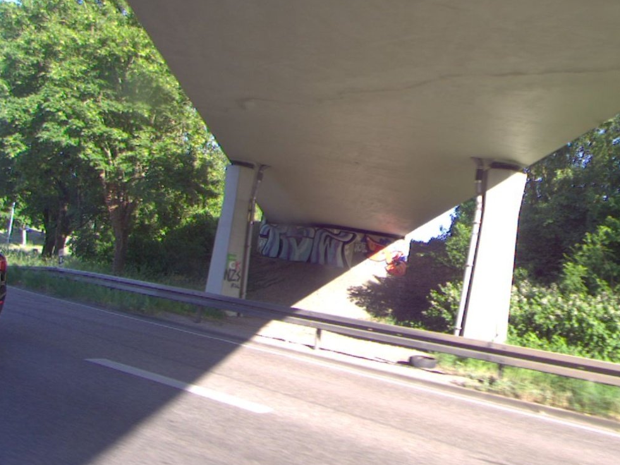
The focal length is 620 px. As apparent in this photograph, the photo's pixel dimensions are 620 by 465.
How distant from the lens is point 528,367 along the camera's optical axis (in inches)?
353

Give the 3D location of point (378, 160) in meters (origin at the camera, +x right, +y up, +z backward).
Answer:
(1.90, 1.87, -17.01)

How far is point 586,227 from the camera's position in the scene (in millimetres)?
25740

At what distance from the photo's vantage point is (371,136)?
1470cm

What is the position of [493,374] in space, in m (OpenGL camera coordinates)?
(3.36, -2.51, -10.97)

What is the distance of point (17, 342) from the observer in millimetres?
8565

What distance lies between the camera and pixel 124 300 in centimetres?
1723

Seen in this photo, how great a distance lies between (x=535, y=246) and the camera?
83.5 feet

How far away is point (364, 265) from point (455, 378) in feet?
83.5

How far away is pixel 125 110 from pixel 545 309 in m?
16.3

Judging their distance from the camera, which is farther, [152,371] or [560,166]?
[560,166]

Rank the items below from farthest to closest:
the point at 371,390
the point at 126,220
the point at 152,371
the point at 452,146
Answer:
the point at 126,220, the point at 452,146, the point at 371,390, the point at 152,371

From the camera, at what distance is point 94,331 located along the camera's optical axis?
39.1 feet

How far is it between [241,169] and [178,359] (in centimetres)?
1172

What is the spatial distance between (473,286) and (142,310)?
26.9ft

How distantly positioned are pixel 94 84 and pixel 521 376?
1836 cm

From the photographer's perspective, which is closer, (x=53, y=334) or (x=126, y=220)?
(x=53, y=334)

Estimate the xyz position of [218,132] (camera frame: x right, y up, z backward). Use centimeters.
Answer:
(-231, 249, -1719)

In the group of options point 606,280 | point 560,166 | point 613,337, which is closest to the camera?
point 613,337

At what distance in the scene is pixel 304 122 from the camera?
1469 centimetres

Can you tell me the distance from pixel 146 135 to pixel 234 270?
7360mm

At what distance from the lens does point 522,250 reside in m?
25.3

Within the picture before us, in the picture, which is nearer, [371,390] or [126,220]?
[371,390]
